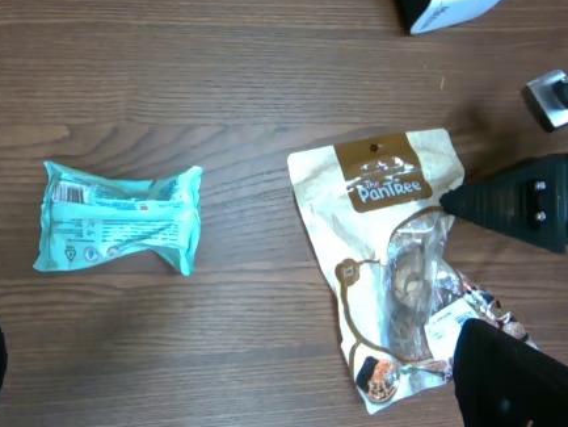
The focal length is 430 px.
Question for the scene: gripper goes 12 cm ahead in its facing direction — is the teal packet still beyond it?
Yes.
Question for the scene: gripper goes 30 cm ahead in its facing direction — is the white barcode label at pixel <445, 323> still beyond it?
No.
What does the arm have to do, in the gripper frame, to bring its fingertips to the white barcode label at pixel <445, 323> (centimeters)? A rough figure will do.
Right by 20 cm, then down by 21 cm, then forward by 22 cm.
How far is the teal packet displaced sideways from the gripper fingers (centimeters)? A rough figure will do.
Left by 9 cm.
